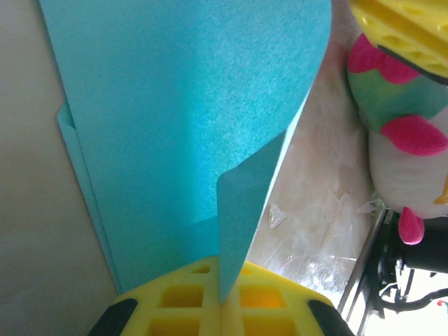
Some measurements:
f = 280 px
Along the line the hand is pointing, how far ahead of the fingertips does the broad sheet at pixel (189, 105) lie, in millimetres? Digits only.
25
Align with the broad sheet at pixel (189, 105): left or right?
left
